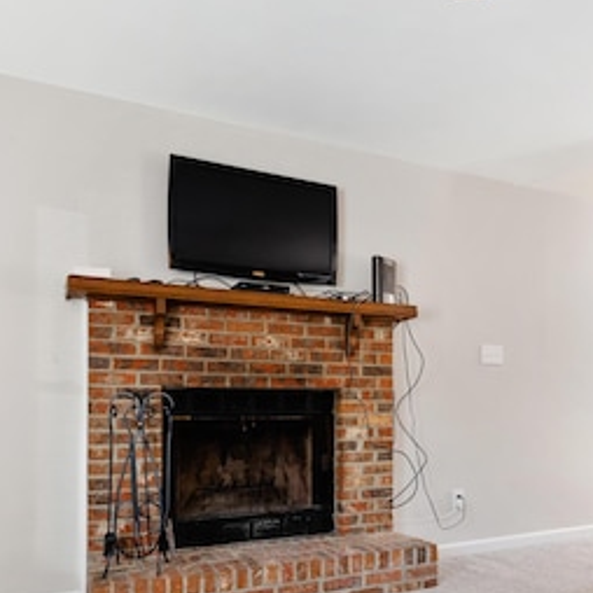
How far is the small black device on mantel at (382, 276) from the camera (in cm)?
371.1
